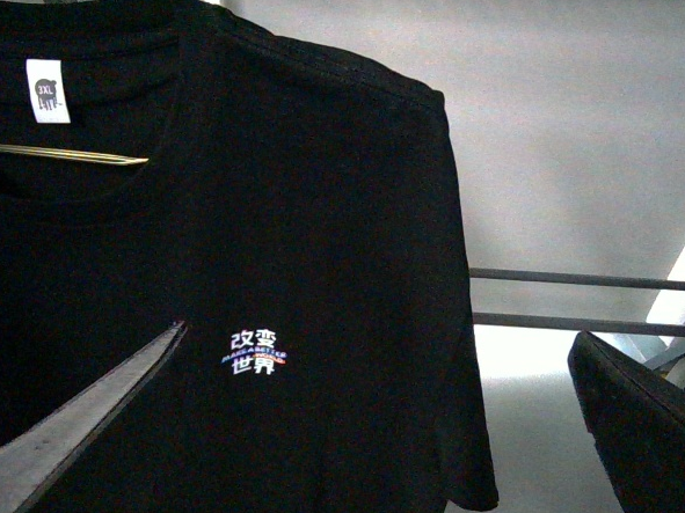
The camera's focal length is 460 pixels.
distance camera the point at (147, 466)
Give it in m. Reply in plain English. From where the picture was taken, the point at (147, 466) is about 0.082 m away.
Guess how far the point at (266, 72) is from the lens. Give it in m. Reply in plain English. From the look of it, the point at (266, 72) is 0.234 m from the camera.
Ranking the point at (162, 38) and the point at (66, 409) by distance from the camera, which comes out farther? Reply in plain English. Given the point at (162, 38) and the point at (66, 409), the farther one from the lens is the point at (162, 38).
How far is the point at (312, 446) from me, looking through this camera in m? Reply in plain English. From the lens, the point at (312, 446) is about 0.360 m away.
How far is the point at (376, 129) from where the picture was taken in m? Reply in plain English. The depth at the point at (376, 129) is 0.260 m.
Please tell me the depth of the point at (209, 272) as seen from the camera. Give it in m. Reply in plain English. Relative to the camera, the point at (209, 272) sits at a depth of 0.276 m.
